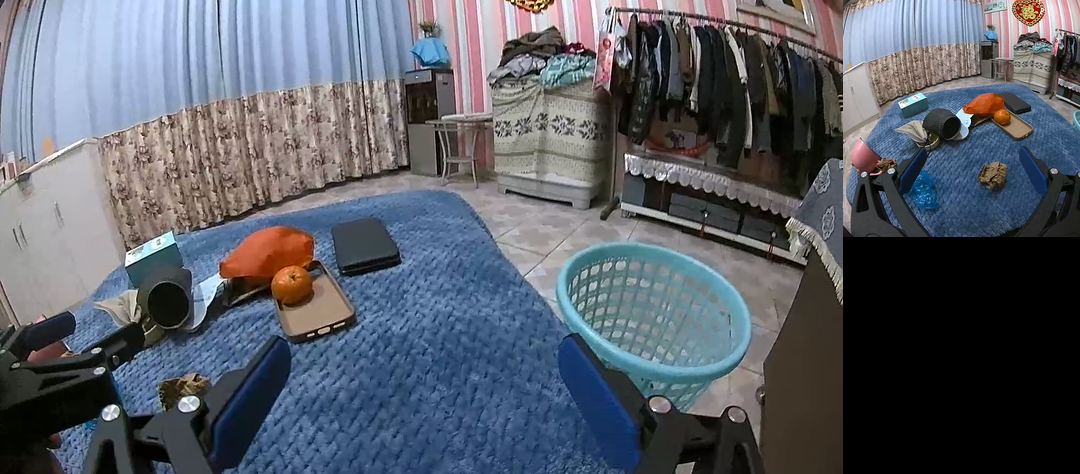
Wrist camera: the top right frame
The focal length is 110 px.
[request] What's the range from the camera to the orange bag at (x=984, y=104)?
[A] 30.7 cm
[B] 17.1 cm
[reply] [A]
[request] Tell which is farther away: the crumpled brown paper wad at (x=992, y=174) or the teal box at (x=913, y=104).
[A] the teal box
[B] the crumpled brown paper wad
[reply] [A]
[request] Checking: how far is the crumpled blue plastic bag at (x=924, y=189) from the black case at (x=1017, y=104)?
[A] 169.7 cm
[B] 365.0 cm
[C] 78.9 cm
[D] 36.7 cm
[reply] [D]
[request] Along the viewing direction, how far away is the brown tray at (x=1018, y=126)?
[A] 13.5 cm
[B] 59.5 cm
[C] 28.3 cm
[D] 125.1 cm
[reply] [C]
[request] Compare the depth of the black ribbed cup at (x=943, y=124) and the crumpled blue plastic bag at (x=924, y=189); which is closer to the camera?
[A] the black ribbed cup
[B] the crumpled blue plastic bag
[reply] [B]
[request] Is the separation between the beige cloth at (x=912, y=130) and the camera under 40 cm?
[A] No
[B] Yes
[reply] [B]
